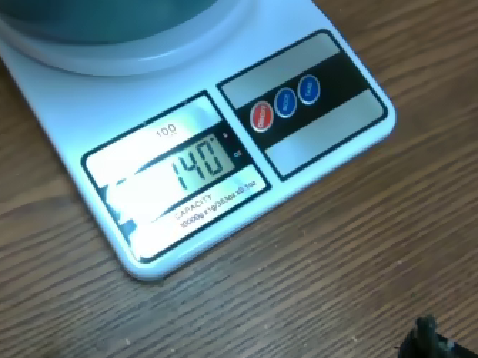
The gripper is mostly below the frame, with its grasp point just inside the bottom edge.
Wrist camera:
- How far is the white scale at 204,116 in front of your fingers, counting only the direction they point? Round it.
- ~0.14 meters
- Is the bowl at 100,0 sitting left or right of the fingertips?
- Left
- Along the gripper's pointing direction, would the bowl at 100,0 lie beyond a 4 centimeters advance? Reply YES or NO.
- YES
